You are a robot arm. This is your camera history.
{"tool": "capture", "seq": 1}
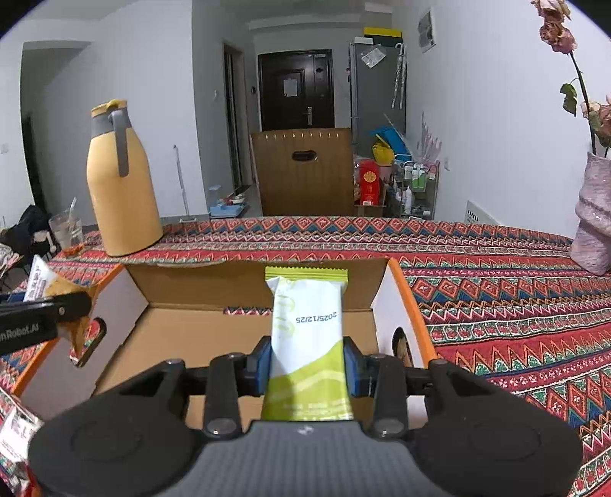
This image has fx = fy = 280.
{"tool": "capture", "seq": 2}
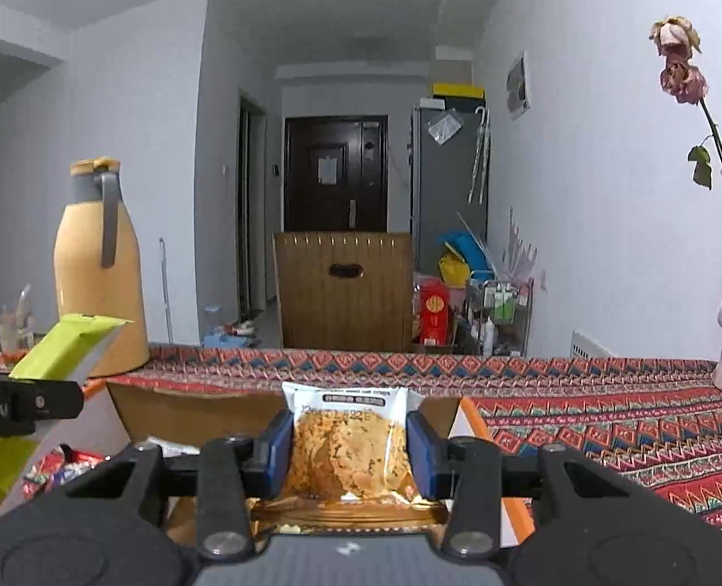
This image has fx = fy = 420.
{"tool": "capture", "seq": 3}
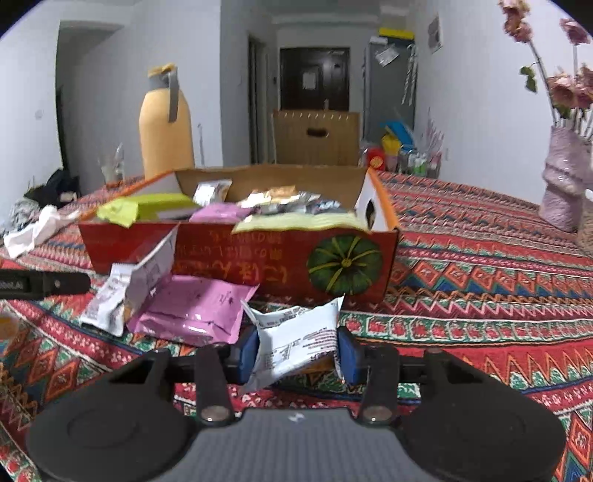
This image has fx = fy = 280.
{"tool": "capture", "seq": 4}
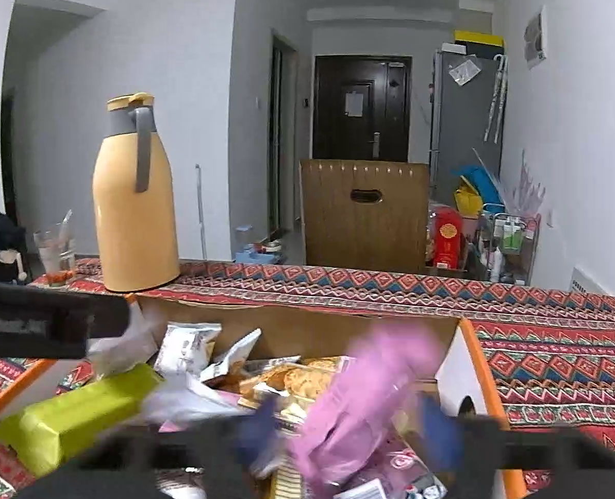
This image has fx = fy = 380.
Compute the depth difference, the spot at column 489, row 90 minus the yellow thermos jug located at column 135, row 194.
Roughly 200.5 cm
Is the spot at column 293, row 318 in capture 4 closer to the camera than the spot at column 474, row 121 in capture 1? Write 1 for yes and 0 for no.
1
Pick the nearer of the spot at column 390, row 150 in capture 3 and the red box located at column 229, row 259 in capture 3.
The red box located at column 229, row 259 in capture 3
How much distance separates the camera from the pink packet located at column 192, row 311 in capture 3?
Roughly 19.2 cm
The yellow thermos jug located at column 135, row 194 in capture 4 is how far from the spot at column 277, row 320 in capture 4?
Roughly 34.1 cm
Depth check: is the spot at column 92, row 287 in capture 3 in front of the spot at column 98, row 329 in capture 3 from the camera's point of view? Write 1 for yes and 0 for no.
0
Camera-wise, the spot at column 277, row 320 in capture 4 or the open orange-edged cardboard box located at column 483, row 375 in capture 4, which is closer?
The open orange-edged cardboard box located at column 483, row 375 in capture 4
